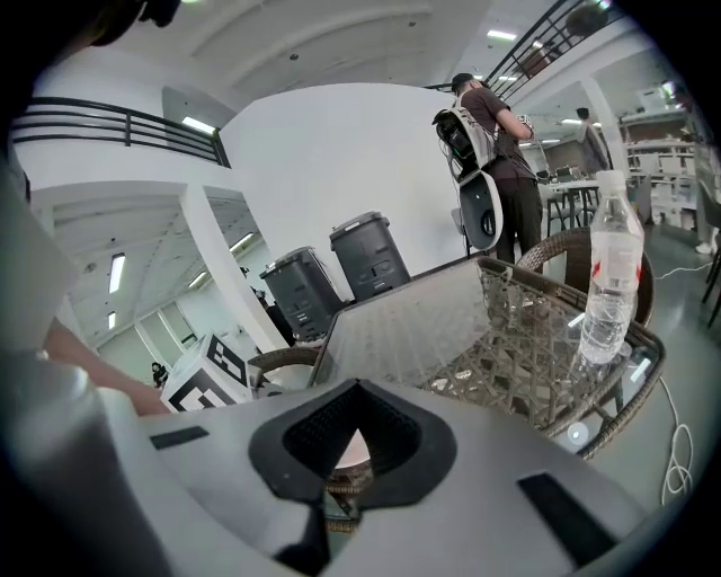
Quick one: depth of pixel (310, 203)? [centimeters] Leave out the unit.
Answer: 196.1
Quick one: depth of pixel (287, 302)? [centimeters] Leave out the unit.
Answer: 165.6
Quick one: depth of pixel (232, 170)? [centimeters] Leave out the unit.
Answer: 178.4
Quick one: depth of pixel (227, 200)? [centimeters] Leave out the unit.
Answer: 188.4
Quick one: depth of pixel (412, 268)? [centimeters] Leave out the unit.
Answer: 223.7
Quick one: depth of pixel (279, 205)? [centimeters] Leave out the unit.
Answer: 197.8
